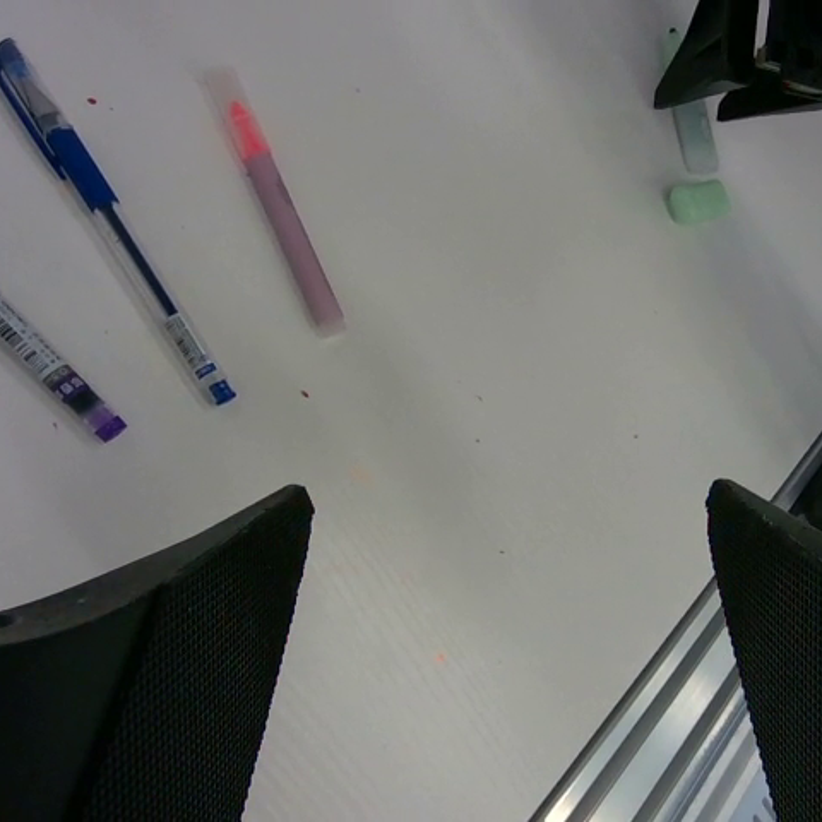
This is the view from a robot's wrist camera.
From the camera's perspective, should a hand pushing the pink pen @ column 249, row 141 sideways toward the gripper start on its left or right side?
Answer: Left
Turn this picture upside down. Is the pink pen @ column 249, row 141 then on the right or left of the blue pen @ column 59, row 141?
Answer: Left
